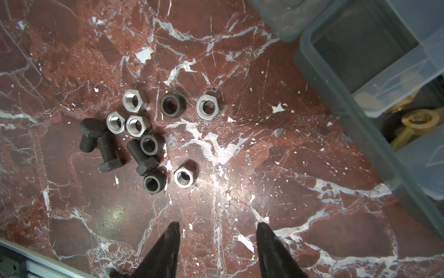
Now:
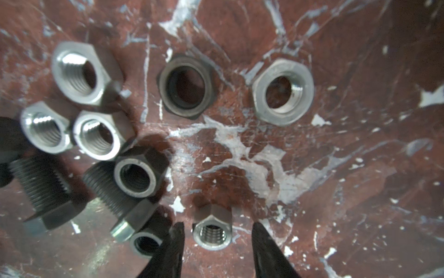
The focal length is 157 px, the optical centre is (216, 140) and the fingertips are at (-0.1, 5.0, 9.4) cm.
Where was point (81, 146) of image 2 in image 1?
[128, 130]
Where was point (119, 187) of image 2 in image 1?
[141, 149]
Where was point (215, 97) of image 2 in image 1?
[184, 110]
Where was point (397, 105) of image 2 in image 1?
[262, 112]
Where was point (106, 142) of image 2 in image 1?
[138, 130]
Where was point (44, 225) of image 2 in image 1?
[108, 166]
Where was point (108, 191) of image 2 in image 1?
[136, 151]
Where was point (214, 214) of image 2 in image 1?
[184, 166]
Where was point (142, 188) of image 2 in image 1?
[151, 150]
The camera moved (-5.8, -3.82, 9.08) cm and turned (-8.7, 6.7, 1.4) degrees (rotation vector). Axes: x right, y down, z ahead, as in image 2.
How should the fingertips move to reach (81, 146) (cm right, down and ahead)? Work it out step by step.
Match in image 1: (128, 130)
Lens distortion: small, but non-square pixels can throw off triangulation
Estimated depth: about 8.0 cm
Right of the camera = (x - centre x) * depth / focal length = (81 - 216) * 8.0 / 157 = -6.9 cm
Down from the camera = (y - centre y) * depth / focal length = (146 - 140) * 8.0 / 157 = 0.3 cm
From the fingertips = (right, down, depth) - fingertips = (-6.9, 0.3, 8.0) - (-0.1, 5.0, 9.4) = (-6.8, -4.7, -1.4) cm
Between the fingers? no
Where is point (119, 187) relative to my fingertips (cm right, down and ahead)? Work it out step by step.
Match in image 1: (141, 149)
Lens distortion: small
Without the rotation = (141, 149) rotated by (8.7, -6.7, -1.4) degrees = (117, 127)
Parallax in y = 127 - 187 = -60 px
Pixels from centre = 127 - 140 = -13 px
Depth = (focal length * move down - pixels from centre * move ahead) / parallax = (157 * (-3.82) - (-13) * 9.08) / (-60) = (-599.74 - (-118.04)) / (-60) = -481.7 / (-60) = 8.0 cm
Right of the camera: about -5.0 cm
Down from the camera: about 2.2 cm
From the fingertips = (right, down, depth) - fingertips = (-5.0, 2.2, 8.0) - (-0.1, 5.0, 9.4) = (-4.9, -2.8, -1.4) cm
Between the fingers? no
